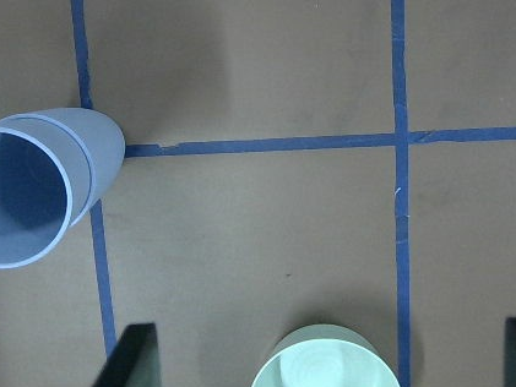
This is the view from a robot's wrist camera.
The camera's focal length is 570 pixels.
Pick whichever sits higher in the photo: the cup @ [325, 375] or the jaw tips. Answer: the jaw tips
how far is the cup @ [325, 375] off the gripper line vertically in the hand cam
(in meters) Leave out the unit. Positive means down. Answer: +0.182
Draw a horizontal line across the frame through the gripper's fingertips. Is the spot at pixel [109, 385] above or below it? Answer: below
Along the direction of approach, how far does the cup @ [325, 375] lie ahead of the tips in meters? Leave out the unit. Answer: 0.306
